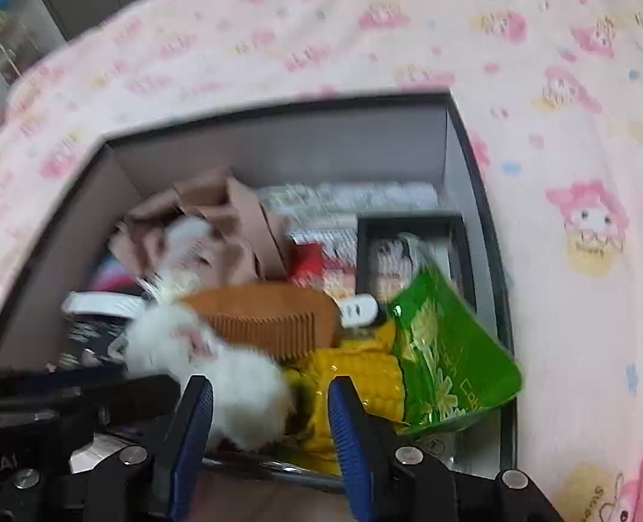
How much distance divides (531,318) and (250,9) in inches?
29.41

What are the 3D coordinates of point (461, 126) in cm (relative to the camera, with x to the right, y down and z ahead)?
(8.9, -8.4, 20.7)

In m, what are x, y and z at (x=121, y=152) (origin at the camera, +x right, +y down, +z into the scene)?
(-0.179, -0.104, 0.291)

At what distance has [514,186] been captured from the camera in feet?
0.911

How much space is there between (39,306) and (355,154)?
27.0cm

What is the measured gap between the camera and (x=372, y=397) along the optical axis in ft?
0.465

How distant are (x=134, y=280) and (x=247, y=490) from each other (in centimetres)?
16.7

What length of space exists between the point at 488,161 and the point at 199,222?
0.257m

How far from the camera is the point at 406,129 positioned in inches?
10.05

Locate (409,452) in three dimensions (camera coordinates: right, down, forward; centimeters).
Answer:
(2.2, 4.4, 7.6)

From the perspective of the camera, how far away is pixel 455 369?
128mm

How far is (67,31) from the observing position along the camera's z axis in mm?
1827

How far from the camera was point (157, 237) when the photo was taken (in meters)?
0.262

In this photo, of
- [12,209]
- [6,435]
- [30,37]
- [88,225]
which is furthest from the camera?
[30,37]

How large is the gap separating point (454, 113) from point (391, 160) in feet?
0.230

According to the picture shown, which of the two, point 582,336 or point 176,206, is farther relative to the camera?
point 176,206

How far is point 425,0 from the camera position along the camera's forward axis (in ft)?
1.657

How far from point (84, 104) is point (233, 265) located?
664mm

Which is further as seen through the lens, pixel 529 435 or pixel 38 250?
pixel 38 250

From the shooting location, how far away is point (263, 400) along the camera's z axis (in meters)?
0.132

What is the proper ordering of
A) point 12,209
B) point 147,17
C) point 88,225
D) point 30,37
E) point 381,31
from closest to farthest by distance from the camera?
point 88,225, point 12,209, point 381,31, point 147,17, point 30,37

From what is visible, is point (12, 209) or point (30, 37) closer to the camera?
point (12, 209)

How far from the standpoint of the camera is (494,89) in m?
0.377
